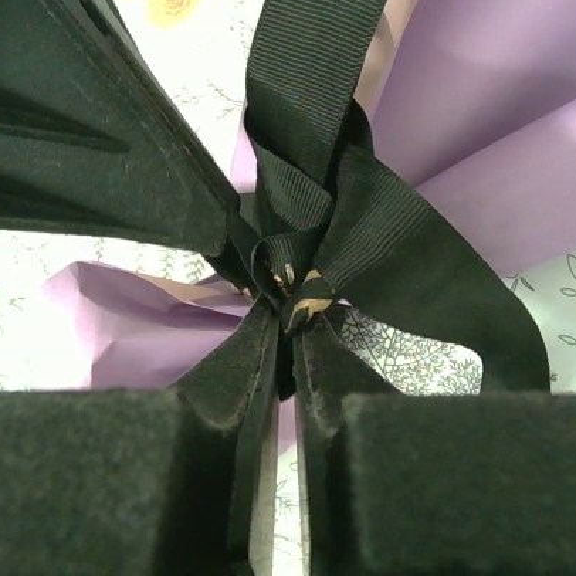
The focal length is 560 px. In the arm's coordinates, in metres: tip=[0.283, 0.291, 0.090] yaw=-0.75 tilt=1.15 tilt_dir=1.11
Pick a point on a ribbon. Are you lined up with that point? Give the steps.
Ribbon: pixel (334, 51)
Going straight down, the gripper lands at: (395, 317)
Error right in the image ≈ 0.033 m (measured parallel to the ground, though from here the point appears left of the landing spot)
Error up in the image ≈ 0.048 m
Image right, in the arm's axes = (cos(yaw), sin(yaw)) = (cos(-0.75), sin(-0.75)) = (0.732, -0.682)
Image up, in the arm's axes = (-sin(yaw), cos(yaw)) = (0.682, 0.732)
Move = error right × image right + error up × image up = 0.033 × (0.732, -0.682) + 0.048 × (0.682, 0.732) = (0.057, 0.013) m
New position = tip + move = (0.283, 0.291) + (0.057, 0.013) = (0.340, 0.304) m
Length of the move = √(0.057² + 0.013²) = 0.058 m
Lined up (within 0.02 m)? 0.058 ≥ 0.02, so no
